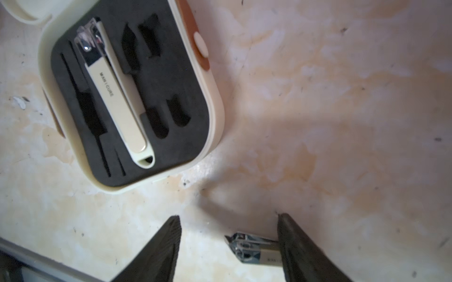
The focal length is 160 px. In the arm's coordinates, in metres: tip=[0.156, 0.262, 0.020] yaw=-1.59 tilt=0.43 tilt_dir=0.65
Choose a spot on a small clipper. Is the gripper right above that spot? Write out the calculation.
Small clipper: at (252, 249)
Going straight down, the gripper lands at: (232, 216)
Error right in the image ≈ 0.014 m
Error up in the image ≈ -0.013 m
Image right, in the arm's axes = (cos(yaw), sin(yaw)) = (cos(-1.59), sin(-1.59)) = (-0.019, -1.000)
Image up, in the arm's axes = (-sin(yaw), cos(yaw)) = (1.000, -0.019)
Move = error right · image right + error up · image up = 0.014 · (-0.019, -1.000) + (-0.013) · (1.000, -0.019) = (-0.013, -0.014) m
Target = tip + move = (0.156, 0.262) + (-0.013, -0.014) = (0.143, 0.248) m
Distance to move = √((-0.013)² + (-0.014)²) = 0.019 m
Lined up (within 0.02 m)? 0.019 < 0.02, so yes
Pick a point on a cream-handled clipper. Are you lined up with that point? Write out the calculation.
Cream-handled clipper: at (115, 98)
Going straight down, the gripper lands at: (232, 216)
Error right in the image ≈ -0.069 m
Error up in the image ≈ 0.073 m
Image right, in the arm's axes = (cos(yaw), sin(yaw)) = (cos(-1.59), sin(-1.59)) = (-0.019, -1.000)
Image up, in the arm's axes = (-sin(yaw), cos(yaw)) = (1.000, -0.019)
Move = error right · image right + error up · image up = -0.069 · (-0.019, -1.000) + 0.073 · (1.000, -0.019) = (0.074, 0.068) m
Target = tip + move = (0.156, 0.262) + (0.074, 0.068) = (0.230, 0.330) m
Distance to move = √(0.074² + 0.068²) = 0.100 m
Lined up (within 0.02 m)? 0.100 ≥ 0.02, so no
